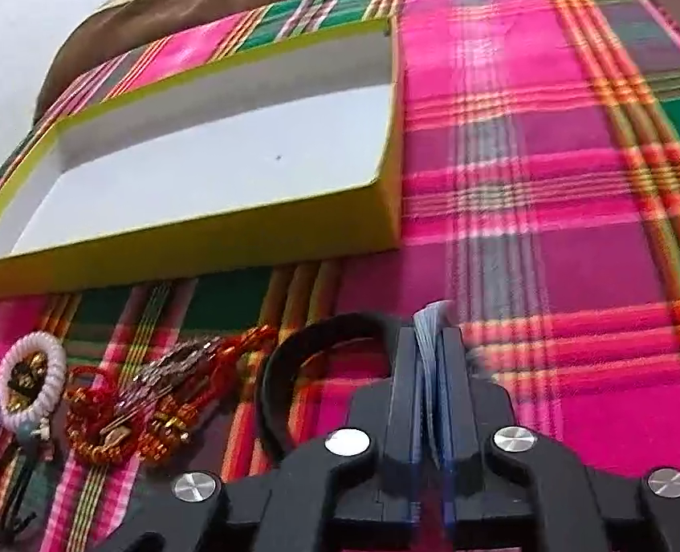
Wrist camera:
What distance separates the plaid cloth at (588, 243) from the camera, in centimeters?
15.7

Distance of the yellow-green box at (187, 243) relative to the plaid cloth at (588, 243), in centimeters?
15.1

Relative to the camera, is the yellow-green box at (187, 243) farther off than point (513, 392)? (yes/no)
Yes

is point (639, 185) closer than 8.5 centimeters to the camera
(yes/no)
No

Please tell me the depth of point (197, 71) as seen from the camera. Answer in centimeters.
29.5

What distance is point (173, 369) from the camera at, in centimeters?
16.6

